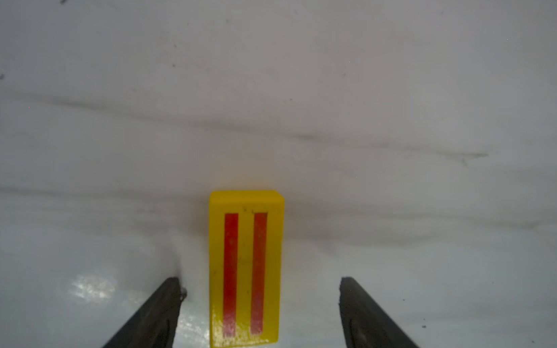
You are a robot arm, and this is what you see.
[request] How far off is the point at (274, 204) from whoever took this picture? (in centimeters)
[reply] Looks like 8.6cm.
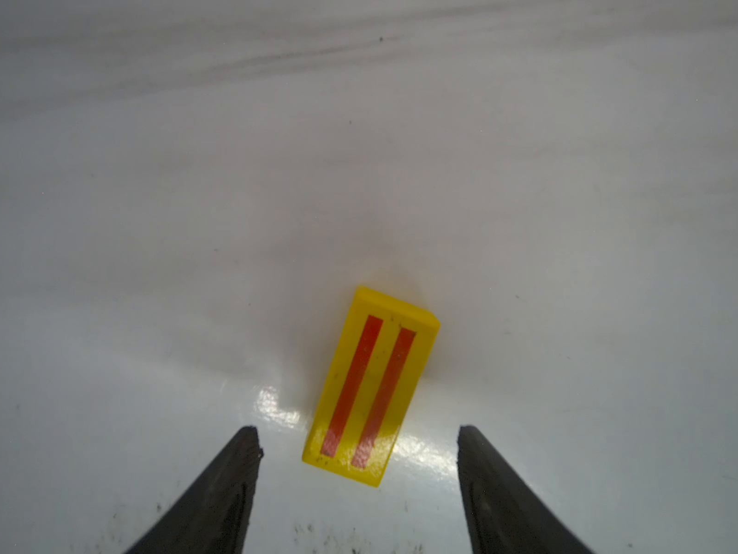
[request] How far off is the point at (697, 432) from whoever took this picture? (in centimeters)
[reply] Looks like 12.0cm.
